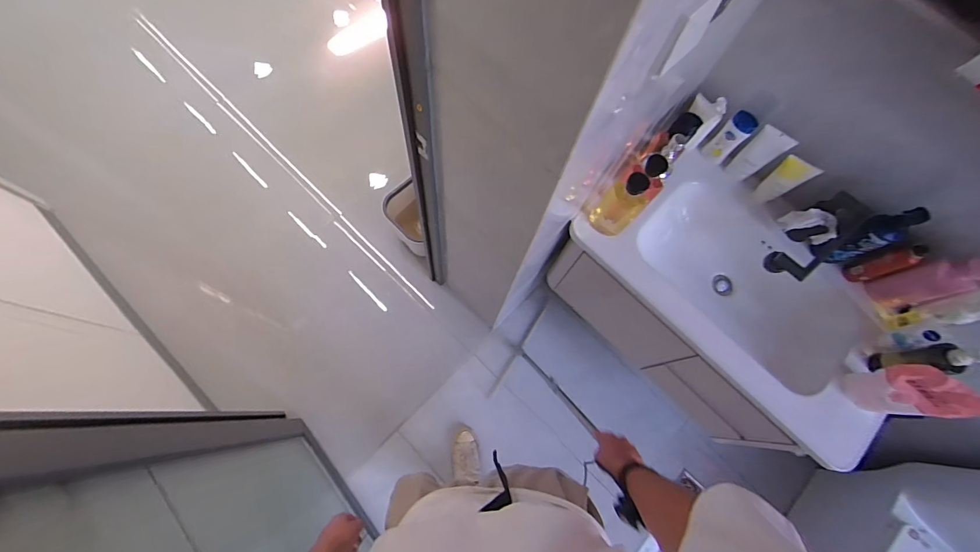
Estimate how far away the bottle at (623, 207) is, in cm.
98.1
